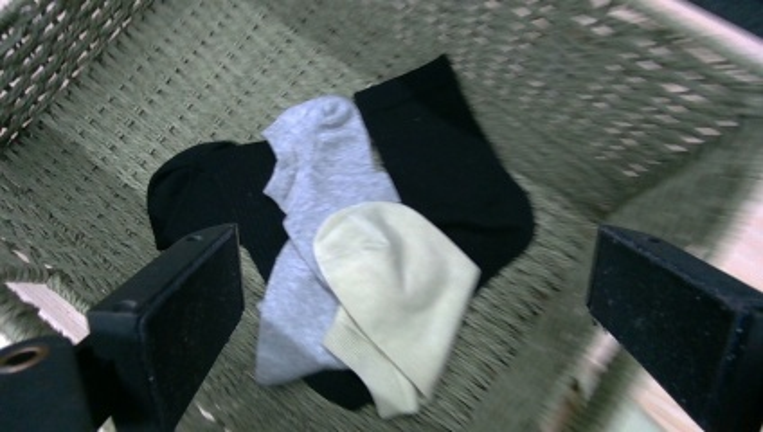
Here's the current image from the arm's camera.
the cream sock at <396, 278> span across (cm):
8.1
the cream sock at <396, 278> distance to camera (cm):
22.7
